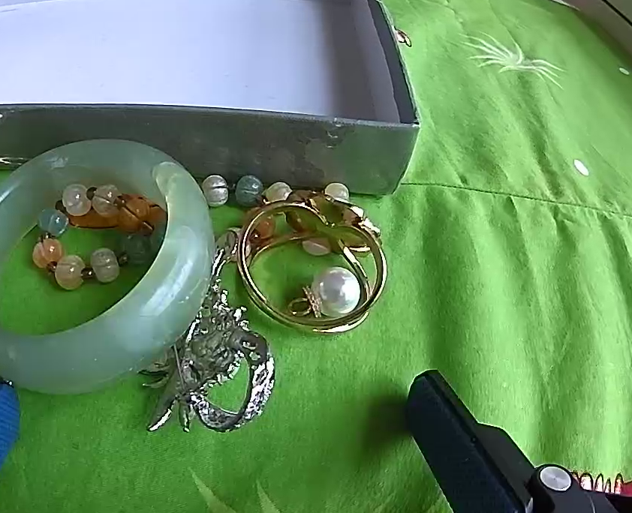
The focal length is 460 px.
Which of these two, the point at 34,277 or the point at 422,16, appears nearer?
the point at 34,277

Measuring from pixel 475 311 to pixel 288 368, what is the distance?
0.207ft

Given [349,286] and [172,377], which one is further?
[349,286]

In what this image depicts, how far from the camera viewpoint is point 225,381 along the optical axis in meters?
0.104

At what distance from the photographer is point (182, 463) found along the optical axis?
10.2 cm

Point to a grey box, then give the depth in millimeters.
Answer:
(97, 127), 136 millimeters

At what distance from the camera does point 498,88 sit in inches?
9.10

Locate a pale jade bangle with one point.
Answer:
(77, 343)

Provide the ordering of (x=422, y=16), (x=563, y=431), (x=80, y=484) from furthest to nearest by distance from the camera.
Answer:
(x=422, y=16) > (x=563, y=431) > (x=80, y=484)

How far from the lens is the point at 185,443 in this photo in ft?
0.346

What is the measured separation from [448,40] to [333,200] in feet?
0.601

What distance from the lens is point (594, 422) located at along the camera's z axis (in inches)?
4.91

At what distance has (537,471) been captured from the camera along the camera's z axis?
7.6cm

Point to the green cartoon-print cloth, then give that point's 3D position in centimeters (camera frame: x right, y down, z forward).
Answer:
(549, 223), at (9.6, -1.3, 17.2)

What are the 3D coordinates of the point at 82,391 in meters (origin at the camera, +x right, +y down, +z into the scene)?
(-0.054, 0.033, 0.096)

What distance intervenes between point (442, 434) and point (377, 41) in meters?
0.165

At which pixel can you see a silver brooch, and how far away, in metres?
(223,366), 0.104 metres

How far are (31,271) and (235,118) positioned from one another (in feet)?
0.264

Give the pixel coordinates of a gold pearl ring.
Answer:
(316, 276)

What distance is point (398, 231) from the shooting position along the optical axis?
15.7 centimetres

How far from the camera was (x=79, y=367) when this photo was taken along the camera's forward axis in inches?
3.57

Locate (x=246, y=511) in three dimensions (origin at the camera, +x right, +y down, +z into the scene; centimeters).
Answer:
(-1.4, 6.1, 9.8)
